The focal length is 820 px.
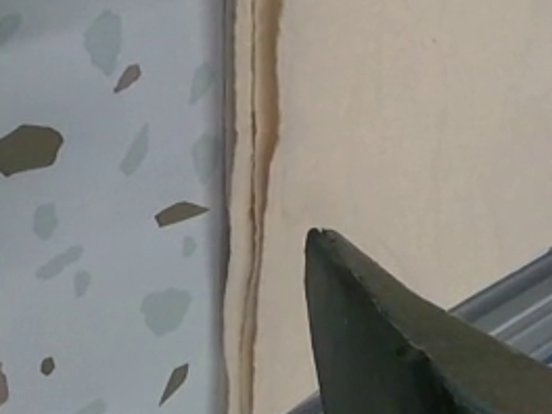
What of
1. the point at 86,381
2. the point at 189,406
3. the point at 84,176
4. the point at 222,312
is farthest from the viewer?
the point at 189,406

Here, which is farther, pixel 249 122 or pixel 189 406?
pixel 189 406

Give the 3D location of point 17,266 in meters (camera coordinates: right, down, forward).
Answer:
(-0.068, 0.016, 0.212)

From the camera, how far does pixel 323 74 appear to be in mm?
242

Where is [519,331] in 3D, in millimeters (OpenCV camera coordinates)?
(128, 64, 458)

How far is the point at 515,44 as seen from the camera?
0.30 meters

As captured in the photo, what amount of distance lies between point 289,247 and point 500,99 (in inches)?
3.95

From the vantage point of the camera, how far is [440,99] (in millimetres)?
287

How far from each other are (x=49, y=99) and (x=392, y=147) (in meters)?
0.14

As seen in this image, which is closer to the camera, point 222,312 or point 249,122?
point 249,122

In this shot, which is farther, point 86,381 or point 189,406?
point 189,406

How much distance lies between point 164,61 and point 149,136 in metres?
0.02

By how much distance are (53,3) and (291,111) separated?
8.9cm

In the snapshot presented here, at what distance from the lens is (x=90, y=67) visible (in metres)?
0.19

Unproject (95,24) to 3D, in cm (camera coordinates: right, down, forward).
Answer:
(-4.2, -4.2, 18.3)

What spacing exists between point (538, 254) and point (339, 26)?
0.726 feet

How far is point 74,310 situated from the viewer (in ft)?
0.77

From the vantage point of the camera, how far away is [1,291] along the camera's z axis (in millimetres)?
213

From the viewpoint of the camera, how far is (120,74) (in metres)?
0.20

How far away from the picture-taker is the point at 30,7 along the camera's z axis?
0.17 m

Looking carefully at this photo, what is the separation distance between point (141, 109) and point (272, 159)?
0.181ft

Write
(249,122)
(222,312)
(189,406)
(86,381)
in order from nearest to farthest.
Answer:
1. (249,122)
2. (86,381)
3. (222,312)
4. (189,406)

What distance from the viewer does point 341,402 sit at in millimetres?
122
